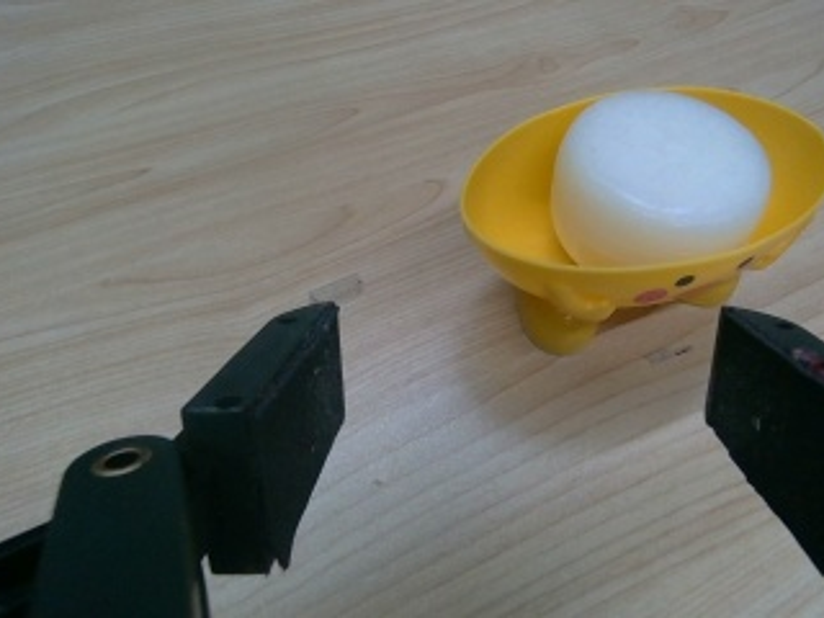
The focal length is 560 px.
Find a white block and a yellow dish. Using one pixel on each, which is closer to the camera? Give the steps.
White block: at (660, 173), depth ≈ 16.0 cm
Yellow dish: at (505, 220), depth ≈ 18.6 cm
Compare the depths: 16.0 < 18.6
Answer: white block
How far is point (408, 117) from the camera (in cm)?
27.0
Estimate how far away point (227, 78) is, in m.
0.282
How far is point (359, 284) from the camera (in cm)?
21.5
